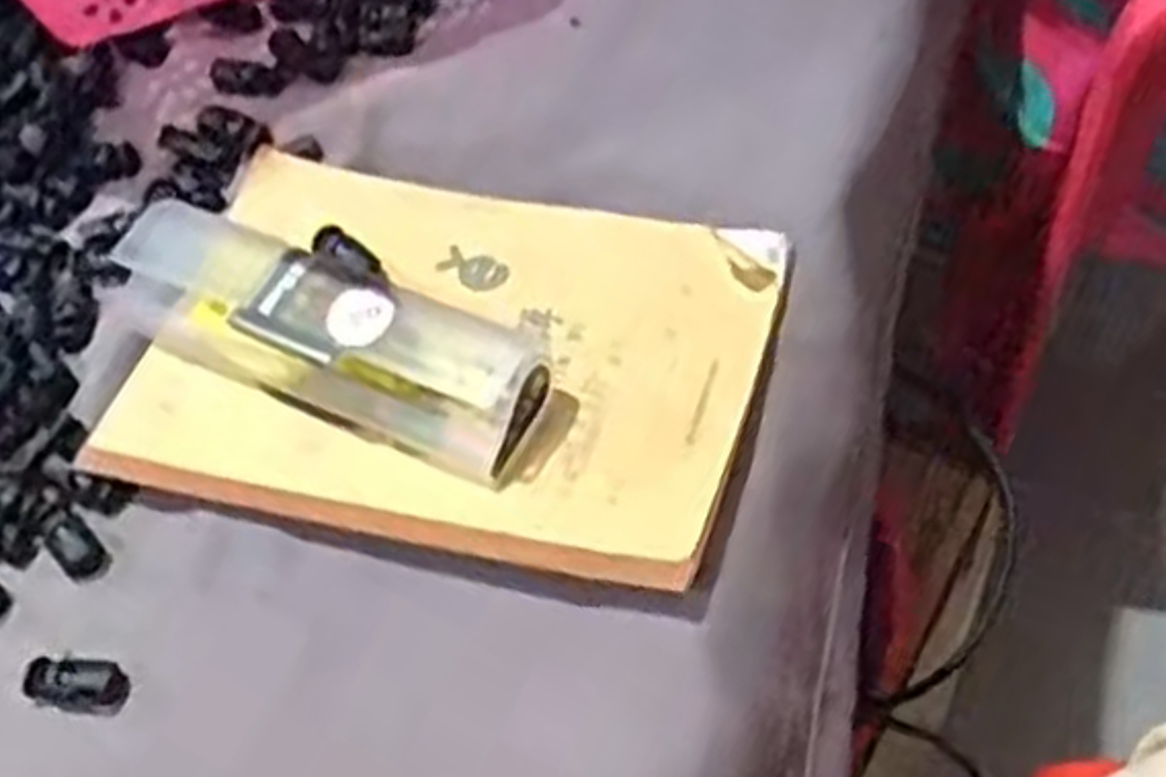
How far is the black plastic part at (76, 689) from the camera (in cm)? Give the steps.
Endpoints: (22, 681), (131, 690)
Physical size ≈ 3.3 cm
Size in the image = √((131 − 22)² + (690 − 681)²) = 109 px
Focal length ≈ 1360 px
Distance = focal length × physical size ÷ size in the image = 1360 × 3.3 ÷ 109 = 41.2 cm
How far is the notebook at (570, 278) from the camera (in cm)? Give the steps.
Endpoints: (139, 358), (733, 475)
Physical size ≈ 21.0 cm
Size in the image = √((733 − 139)² + (475 − 358)²) = 605 px
Distance = focal length × physical size ÷ size in the image = 1360 × 21.0 ÷ 605 = 47.2 cm
